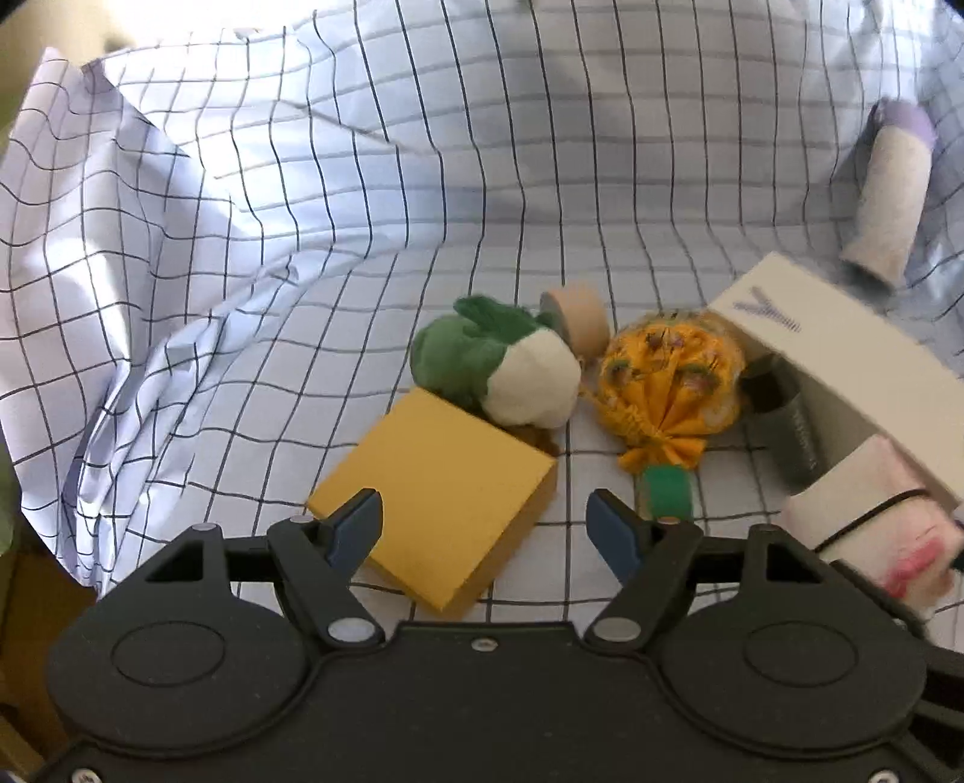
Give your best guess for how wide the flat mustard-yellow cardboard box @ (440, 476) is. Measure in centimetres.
Around 9 centimetres

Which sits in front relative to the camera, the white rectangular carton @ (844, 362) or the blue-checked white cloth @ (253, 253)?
The white rectangular carton

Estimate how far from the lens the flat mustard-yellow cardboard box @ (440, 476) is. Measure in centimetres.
Around 19 centimetres

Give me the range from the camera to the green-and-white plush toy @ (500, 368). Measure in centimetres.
Around 21 centimetres

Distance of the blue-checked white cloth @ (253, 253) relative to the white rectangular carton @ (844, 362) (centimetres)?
Around 44 centimetres

